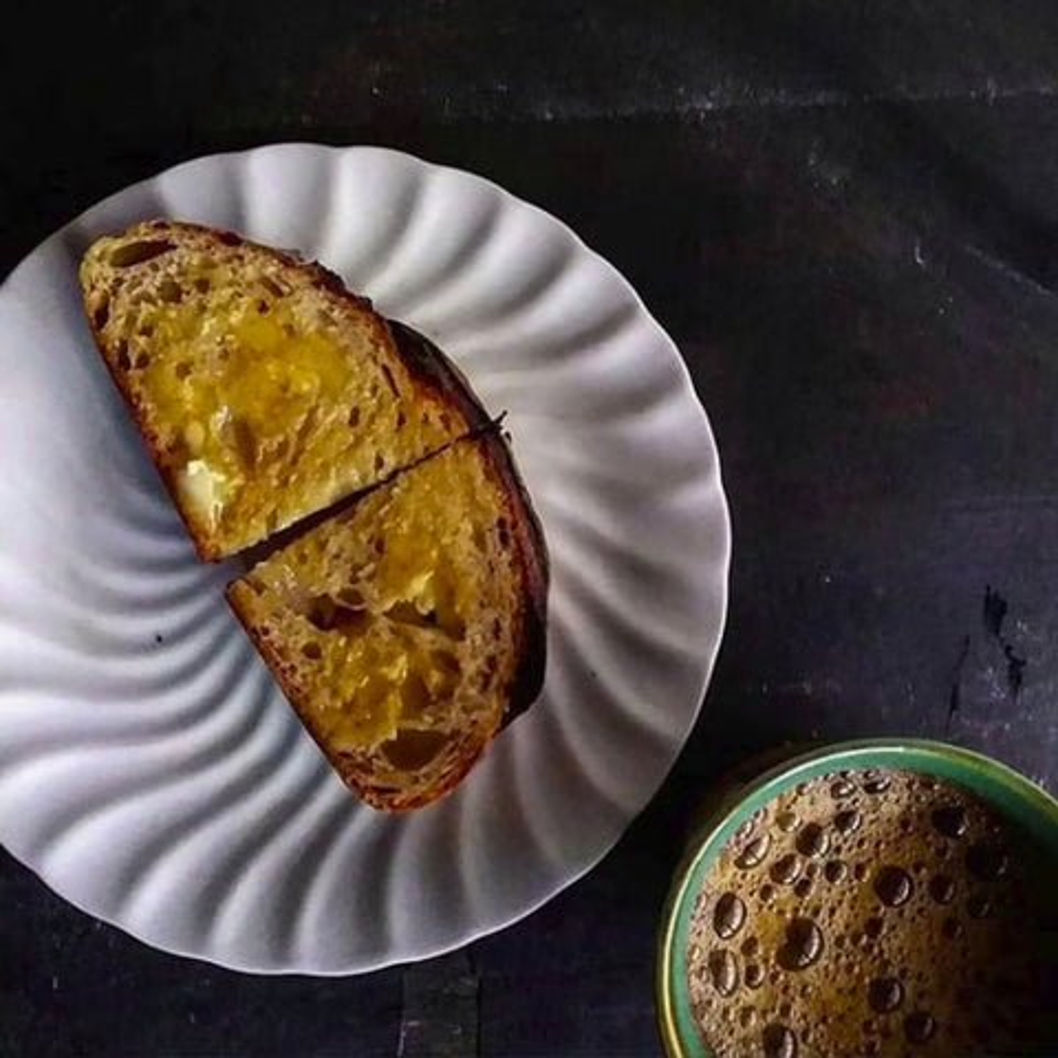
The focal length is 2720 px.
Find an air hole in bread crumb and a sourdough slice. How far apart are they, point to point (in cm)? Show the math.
Air hole in bread crumb: at (137, 252), depth ≈ 70.7 cm
Sourdough slice: at (258, 380), depth ≈ 70.1 cm
Difference in the image plane ≈ 4.6 cm
Depth difference = 70.7 - 70.1 = 0.6 cm
Straight-line distance = sqrt(difference in the image plane^2 + depth difference^2) = sqrt(4.6^2 + 0.6^2) = 4.6 cm
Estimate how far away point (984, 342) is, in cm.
76.0
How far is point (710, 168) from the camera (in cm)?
75.8
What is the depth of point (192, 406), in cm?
70.3
